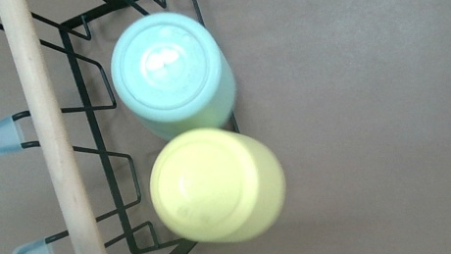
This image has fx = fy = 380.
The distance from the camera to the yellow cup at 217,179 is 17.5 cm.
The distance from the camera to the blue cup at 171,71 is 18.9 cm.
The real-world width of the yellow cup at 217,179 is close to 7.2 cm.
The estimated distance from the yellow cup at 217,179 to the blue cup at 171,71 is 5.9 cm.
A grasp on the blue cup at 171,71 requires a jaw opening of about 5.6 cm.
